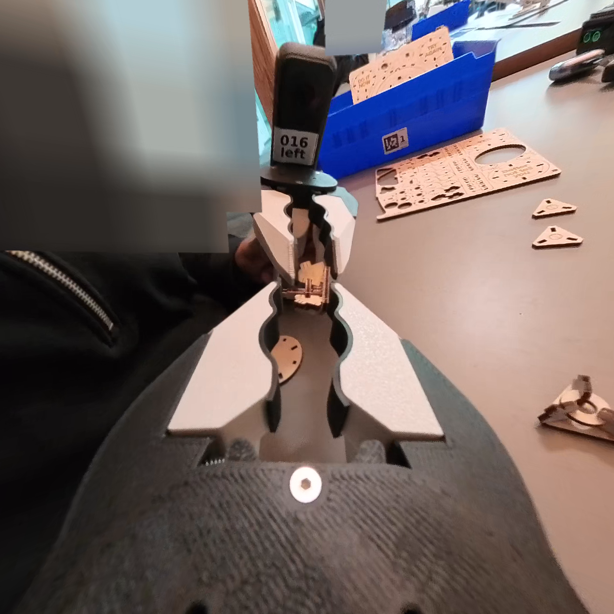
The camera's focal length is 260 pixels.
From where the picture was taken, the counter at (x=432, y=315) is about 204 millimeters away.
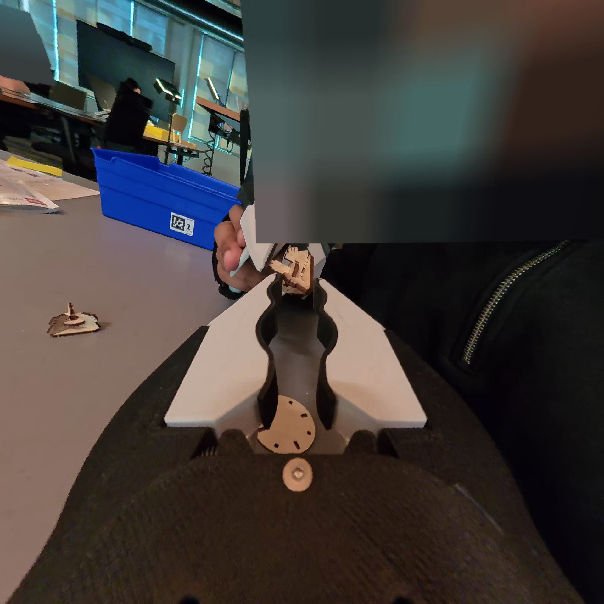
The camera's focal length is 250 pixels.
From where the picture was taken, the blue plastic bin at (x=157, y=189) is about 417 millimeters away.
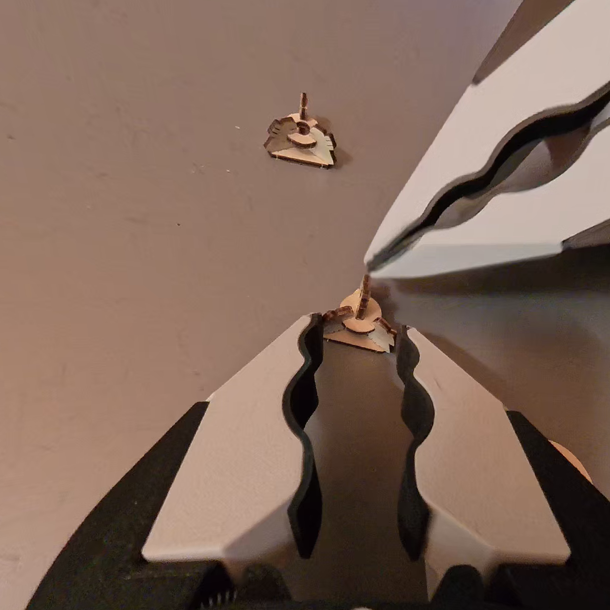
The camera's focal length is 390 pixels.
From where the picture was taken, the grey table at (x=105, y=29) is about 217 millimeters away.
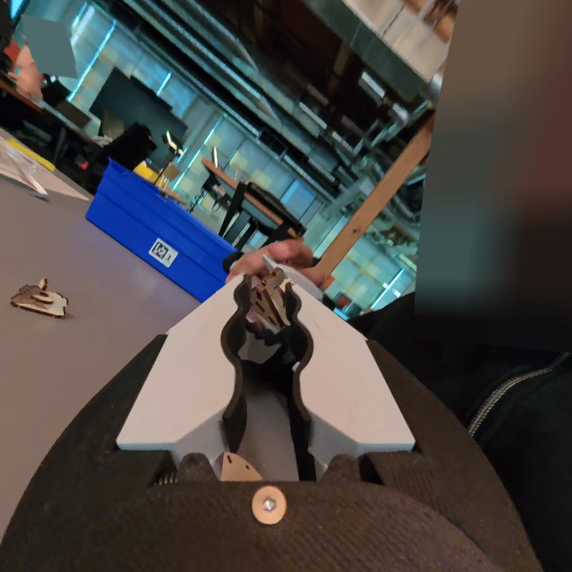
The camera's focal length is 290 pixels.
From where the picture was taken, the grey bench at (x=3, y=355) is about 150 millimeters away.
